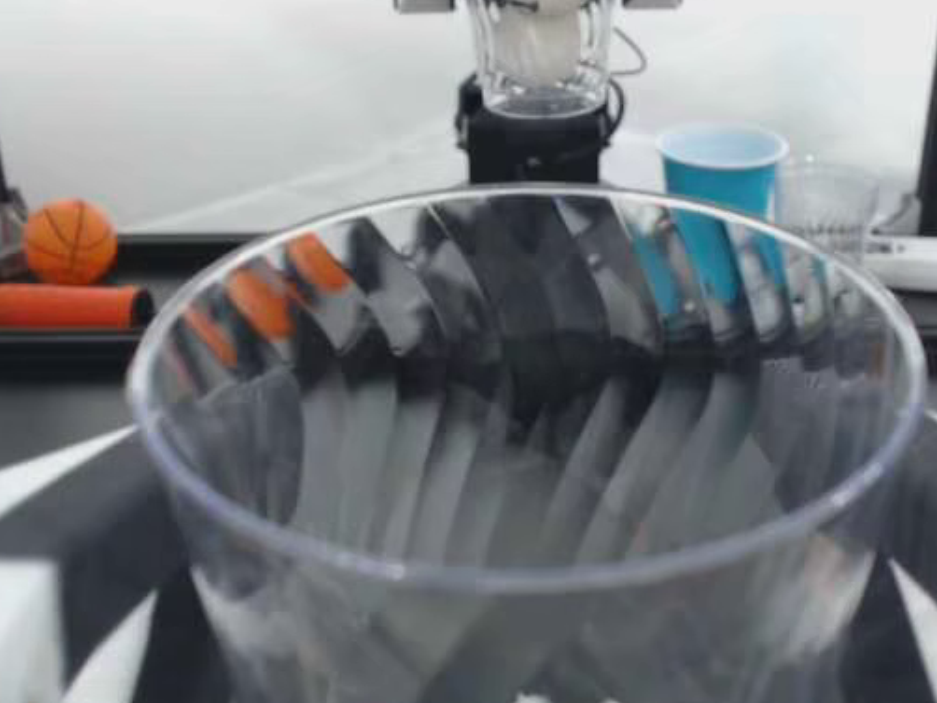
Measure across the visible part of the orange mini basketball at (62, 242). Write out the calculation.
Physical size ≈ 6.6 cm
Edges: (23, 242), (116, 242)
Size in the image = 116 - 23 = 93 px
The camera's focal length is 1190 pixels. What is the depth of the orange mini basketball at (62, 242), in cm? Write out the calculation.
Distance from the camera = focal length · physical size / size in the image = 1190 · 6.6 / 93 = 84.5 cm
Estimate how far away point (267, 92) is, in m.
1.033
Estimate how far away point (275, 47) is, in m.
1.019
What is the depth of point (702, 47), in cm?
103.3
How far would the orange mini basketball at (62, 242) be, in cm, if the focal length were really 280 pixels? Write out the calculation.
Distance from the camera = focal length · physical size / size in the image = 280 · 6.6 / 93 = 19.9 cm
